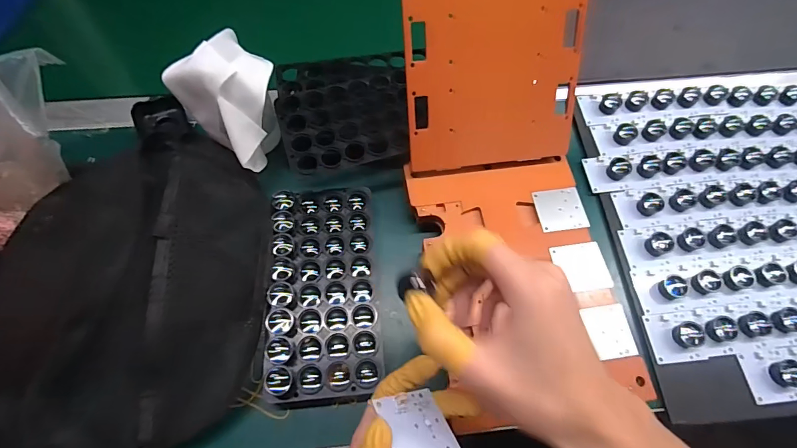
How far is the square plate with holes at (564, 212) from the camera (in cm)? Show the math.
Edge pixels: (536, 213), (584, 208)
Real size ~ 4.7 cm
Apparent size = sqrt((584 - 536)**2 + (213 - 208)**2) = 48 px
Focal length ~ 400 px
Depth = focal length * real size / apparent size = 400 * 4.7 / 48 = 39.2 cm
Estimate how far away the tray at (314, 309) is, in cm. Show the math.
Edge pixels: (309, 192), (325, 400)
Real size ~ 19.1 cm
Apparent size = sqrt((325 - 309)**2 + (400 - 192)**2) = 209 px
Depth = focal length * real size / apparent size = 400 * 19.1 / 209 = 36.6 cm
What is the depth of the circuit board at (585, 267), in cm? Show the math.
Edge pixels: (549, 249), (613, 286)
Real size ~ 6.9 cm
Apparent size = sqrt((613 - 549)**2 + (286 - 249)**2) = 74 px
Depth = focal length * real size / apparent size = 400 * 6.9 / 74 = 37.3 cm
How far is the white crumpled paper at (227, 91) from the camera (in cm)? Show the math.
Edge pixels: (168, 66), (267, 164)
Real size ~ 13.7 cm
Apparent size = sqrt((267 - 168)**2 + (164 - 66)**2) = 139 px
Depth = focal length * real size / apparent size = 400 * 13.7 / 139 = 39.4 cm
